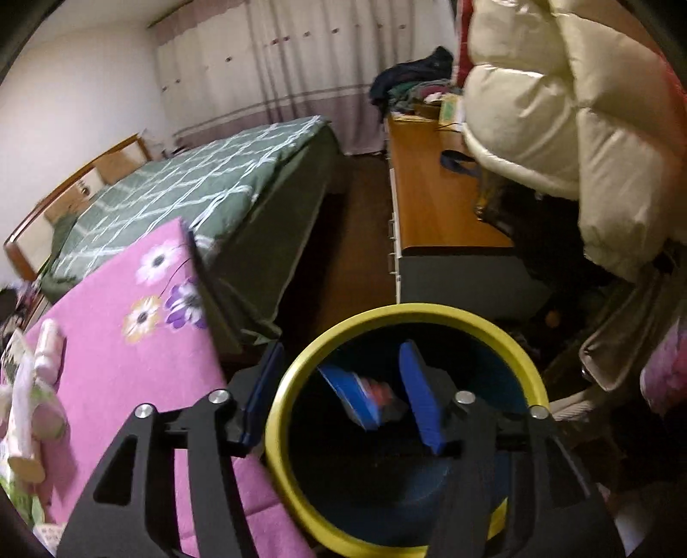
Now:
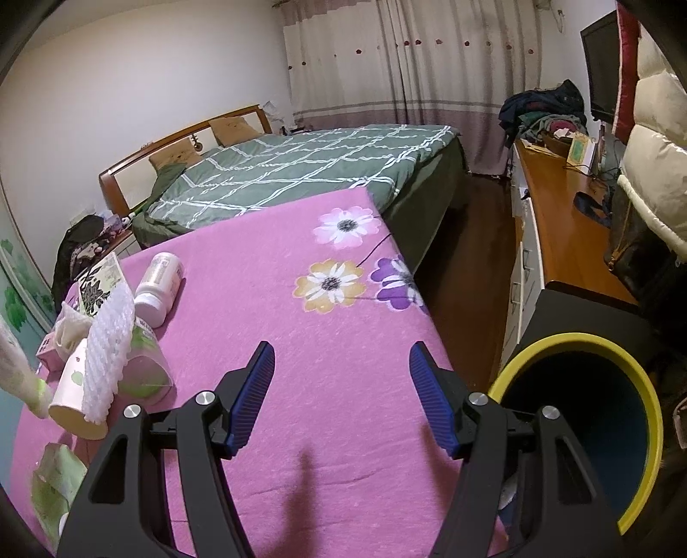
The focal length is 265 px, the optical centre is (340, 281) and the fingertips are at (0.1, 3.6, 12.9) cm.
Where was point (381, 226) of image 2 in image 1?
[181, 254]
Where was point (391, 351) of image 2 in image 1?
[168, 368]
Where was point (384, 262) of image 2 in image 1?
[175, 289]
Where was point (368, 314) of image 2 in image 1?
[158, 338]
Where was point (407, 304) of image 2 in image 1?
[183, 324]
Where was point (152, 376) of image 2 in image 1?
[53, 420]
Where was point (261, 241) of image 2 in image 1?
[105, 292]
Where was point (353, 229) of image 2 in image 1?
[161, 263]
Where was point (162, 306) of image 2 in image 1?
[52, 364]
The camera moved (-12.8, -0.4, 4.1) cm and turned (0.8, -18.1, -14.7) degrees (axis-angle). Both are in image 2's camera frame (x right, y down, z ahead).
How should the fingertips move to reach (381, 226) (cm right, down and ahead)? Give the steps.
Match in image 1: (181, 254)
Lens distortion: too large to triangulate
Depth ≈ 27.9 cm
Right of the camera = (x − centre x) × depth / focal length = (381 − 340) × 27.9 / 265 = 4.3 cm
Down from the camera = (y − centre y) × depth / focal length = (226 − 281) × 27.9 / 265 = -5.8 cm
Offset = (right, down, depth) − fingertips = (4.3, -5.8, 27.9) − (0.1, 3.6, 12.9) = (4.2, -9.4, 15.0) cm
Between the fingers? no
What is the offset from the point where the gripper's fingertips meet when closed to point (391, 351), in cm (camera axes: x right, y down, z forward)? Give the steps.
Match in image 1: (168, 368)
Lens distortion: too large to triangulate
Depth ≈ 17.3 cm
Right of the camera ≈ 3.4 cm
Down from the camera ≈ 4.8 cm
Offset = (right, down, depth) − fingertips = (3.4, 4.8, 17.3) − (0.1, 3.6, 12.9) = (3.3, 1.2, 4.4) cm
Between the fingers? no
